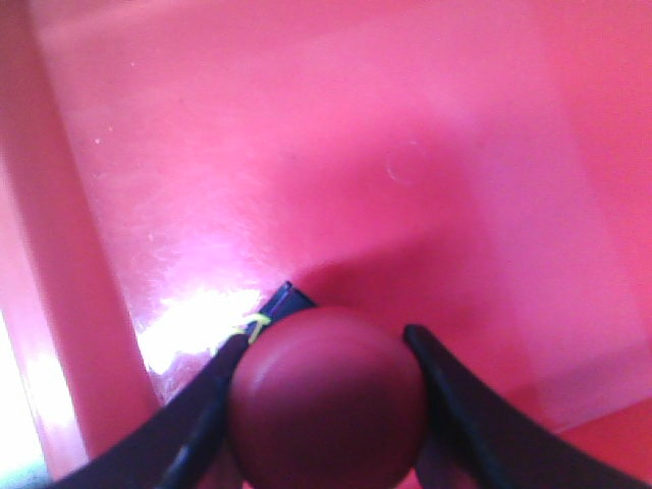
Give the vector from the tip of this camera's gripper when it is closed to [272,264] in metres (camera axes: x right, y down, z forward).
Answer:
(-0.021, -0.021, 0.065)

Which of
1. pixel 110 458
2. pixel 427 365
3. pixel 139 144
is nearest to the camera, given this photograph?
pixel 110 458

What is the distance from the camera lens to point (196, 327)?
0.583 feet

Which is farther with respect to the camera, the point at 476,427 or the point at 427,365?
the point at 427,365

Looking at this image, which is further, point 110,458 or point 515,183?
point 515,183

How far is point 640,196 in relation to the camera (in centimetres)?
19.1

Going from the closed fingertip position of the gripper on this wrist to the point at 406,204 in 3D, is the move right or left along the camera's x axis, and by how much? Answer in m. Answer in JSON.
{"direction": "right", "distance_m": 0.028}

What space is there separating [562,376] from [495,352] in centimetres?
2.6

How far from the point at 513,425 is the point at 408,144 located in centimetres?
12.9

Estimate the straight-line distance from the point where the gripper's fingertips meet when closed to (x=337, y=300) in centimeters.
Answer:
6.5

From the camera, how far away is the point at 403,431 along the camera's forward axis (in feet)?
0.28

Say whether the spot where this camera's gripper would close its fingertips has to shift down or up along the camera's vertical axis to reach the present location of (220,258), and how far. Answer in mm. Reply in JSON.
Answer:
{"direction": "up", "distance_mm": 23}

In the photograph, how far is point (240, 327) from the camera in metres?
0.18

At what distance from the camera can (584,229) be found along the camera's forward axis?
188 mm

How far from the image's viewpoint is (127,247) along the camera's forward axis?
17.9 centimetres

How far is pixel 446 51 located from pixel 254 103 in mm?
75

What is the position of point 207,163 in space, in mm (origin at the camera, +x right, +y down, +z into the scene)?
(-42, -25, 183)

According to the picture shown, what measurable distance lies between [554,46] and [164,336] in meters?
0.18

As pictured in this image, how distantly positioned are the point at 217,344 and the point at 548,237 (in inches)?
5.00

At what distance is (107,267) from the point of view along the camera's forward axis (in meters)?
0.18

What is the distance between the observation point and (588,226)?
18.9cm

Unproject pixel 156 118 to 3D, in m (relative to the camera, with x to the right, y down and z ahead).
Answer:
(-0.060, -0.041, 0.183)

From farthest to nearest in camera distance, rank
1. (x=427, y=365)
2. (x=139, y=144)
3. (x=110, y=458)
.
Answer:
1. (x=139, y=144)
2. (x=427, y=365)
3. (x=110, y=458)

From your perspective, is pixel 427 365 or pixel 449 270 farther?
pixel 449 270

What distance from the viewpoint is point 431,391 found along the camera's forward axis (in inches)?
3.55

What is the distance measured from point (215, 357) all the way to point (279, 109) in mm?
111

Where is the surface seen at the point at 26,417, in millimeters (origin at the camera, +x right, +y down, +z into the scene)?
(-98, 61, 168)
